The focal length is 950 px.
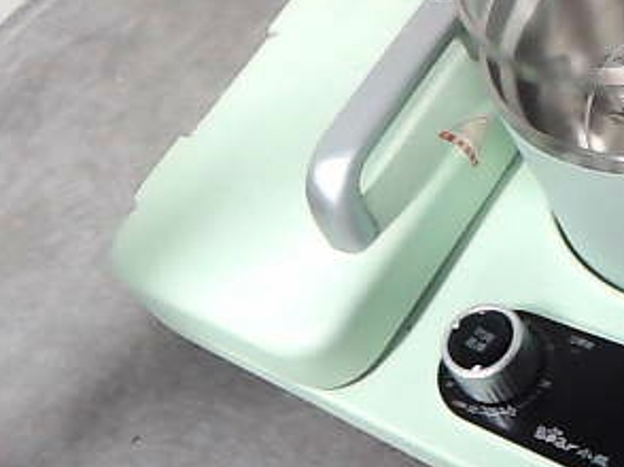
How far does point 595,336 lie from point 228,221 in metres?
0.179

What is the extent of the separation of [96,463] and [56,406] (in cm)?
6.1

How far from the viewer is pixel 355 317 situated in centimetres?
38.5

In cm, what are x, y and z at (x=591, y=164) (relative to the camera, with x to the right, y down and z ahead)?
(8.9, -2.2, 30.1)

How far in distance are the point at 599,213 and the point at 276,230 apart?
15.3 centimetres

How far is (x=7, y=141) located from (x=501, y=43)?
1.778ft

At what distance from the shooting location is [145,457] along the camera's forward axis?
1.669 feet

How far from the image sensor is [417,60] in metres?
0.393

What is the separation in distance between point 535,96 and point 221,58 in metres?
0.411

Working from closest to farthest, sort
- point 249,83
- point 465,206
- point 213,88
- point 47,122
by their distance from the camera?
point 465,206 → point 249,83 → point 213,88 → point 47,122

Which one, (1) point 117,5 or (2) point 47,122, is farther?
(1) point 117,5

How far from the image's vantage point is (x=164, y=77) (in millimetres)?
735

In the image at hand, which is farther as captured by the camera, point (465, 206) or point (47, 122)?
point (47, 122)

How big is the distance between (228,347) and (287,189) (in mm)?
77

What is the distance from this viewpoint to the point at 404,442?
0.373 m

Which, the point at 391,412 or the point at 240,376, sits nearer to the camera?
the point at 391,412

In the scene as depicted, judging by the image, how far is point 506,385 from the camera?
346mm

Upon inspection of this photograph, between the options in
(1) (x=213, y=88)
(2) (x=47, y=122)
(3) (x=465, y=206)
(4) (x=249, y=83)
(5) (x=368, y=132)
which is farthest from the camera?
(2) (x=47, y=122)

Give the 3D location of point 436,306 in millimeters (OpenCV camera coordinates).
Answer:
(52, 31, 399)

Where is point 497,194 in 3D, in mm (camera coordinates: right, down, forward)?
(82, -17, 419)

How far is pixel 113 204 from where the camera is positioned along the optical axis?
667 mm

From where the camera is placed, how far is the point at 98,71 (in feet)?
2.592

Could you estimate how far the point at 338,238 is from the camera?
39.2 cm
